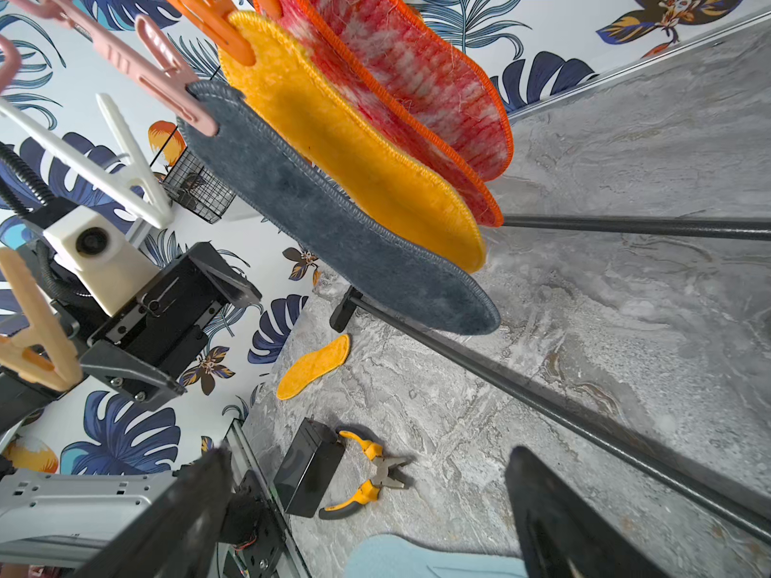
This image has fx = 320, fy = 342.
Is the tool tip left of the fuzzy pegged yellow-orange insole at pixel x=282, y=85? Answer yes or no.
no
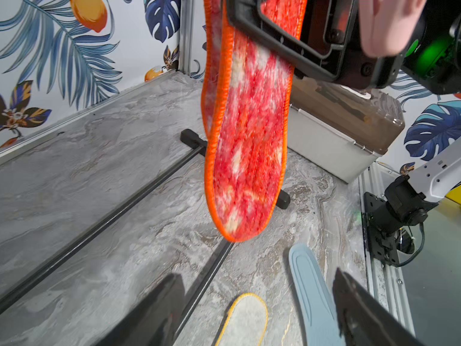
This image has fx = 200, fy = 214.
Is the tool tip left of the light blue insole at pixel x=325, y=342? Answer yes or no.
yes
